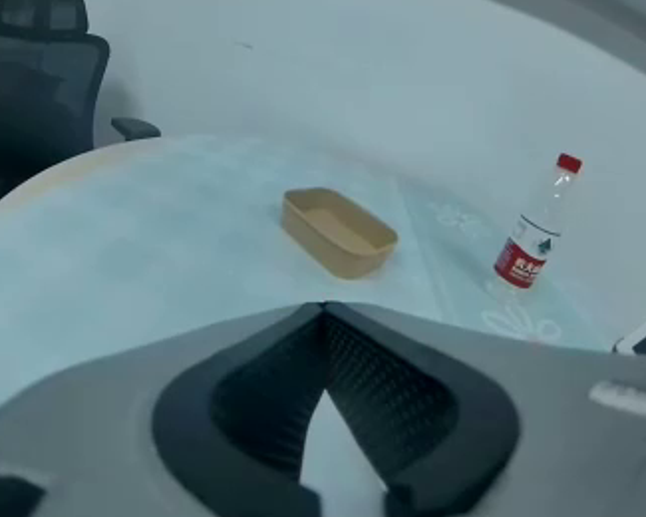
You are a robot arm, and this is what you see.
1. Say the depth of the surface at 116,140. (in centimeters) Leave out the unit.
110.1
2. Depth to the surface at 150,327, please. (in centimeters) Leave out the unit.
24.9
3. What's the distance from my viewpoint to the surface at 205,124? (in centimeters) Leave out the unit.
96.1
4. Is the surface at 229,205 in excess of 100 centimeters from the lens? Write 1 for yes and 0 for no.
0
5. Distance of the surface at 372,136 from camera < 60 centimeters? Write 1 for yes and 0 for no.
0
